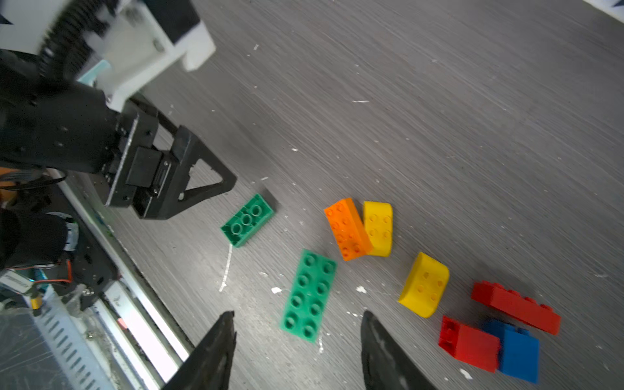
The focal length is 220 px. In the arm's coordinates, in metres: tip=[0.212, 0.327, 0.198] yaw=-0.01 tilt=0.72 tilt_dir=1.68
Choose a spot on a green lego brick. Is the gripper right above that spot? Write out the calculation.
Green lego brick: pixel (302, 318)
Going straight down, the gripper lands at: (313, 291)
Error right in the image ≈ -0.010 m
Error up in the image ≈ -0.021 m
Image right, in the arm's axes = (cos(yaw), sin(yaw)) = (cos(-0.01), sin(-0.01)) = (1.000, -0.010)
Image up, in the arm's axes = (-sin(yaw), cos(yaw)) = (0.010, 1.000)
Move = error right × image right + error up × image up = -0.010 × (1.000, -0.010) + (-0.021) × (0.010, 1.000) = (-0.010, -0.021) m
New position = tip + move = (0.212, 0.327) + (-0.010, -0.021) = (0.202, 0.306) m
Distance to move = √((-0.010)² + (-0.021)²) = 0.023 m
Lined up (within 0.02 m)? 0.023 ≥ 0.02, so no
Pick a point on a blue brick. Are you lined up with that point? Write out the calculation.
Blue brick: pixel (518, 355)
Going straight down, the gripper lands at: (313, 291)
Error right in the image ≈ 0.198 m
Error up in the image ≈ -0.060 m
Image right, in the arm's axes = (cos(yaw), sin(yaw)) = (cos(-0.01), sin(-0.01)) = (1.000, -0.010)
Image up, in the arm's axes = (-sin(yaw), cos(yaw)) = (0.010, 1.000)
Move = error right × image right + error up × image up = 0.198 × (1.000, -0.010) + (-0.060) × (0.010, 1.000) = (0.197, -0.062) m
New position = tip + move = (0.212, 0.327) + (0.197, -0.062) = (0.409, 0.265) m
Distance to move = √(0.197² + (-0.062)²) = 0.207 m
Lined up (within 0.02 m)? 0.207 ≥ 0.02, so no
